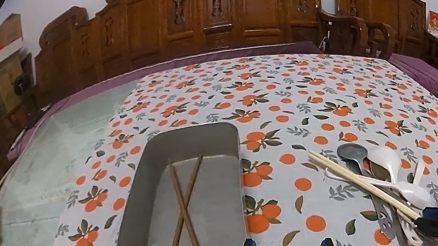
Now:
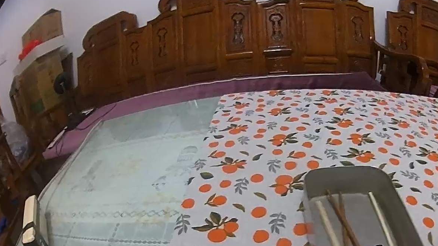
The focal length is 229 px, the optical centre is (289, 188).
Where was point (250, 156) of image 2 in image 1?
[139, 130]
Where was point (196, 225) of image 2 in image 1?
[80, 199]
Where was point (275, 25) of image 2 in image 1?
[215, 2]
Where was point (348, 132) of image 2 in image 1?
[243, 95]
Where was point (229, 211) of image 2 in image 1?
[105, 184]
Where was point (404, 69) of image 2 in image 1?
[345, 33]
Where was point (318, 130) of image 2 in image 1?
[211, 97]
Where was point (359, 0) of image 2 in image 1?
out of view
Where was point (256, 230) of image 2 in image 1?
[117, 199]
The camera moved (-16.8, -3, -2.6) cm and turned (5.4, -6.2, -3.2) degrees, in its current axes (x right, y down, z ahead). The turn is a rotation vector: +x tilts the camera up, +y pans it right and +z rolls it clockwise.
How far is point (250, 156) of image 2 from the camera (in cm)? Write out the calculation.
Match in image 1: (139, 130)
Lens distortion: too large to triangulate
Depth by eye ~ 42.7 cm
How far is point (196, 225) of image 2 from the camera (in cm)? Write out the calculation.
Match in image 1: (80, 199)
Lens distortion: too large to triangulate
Depth by eye ~ 30.8 cm
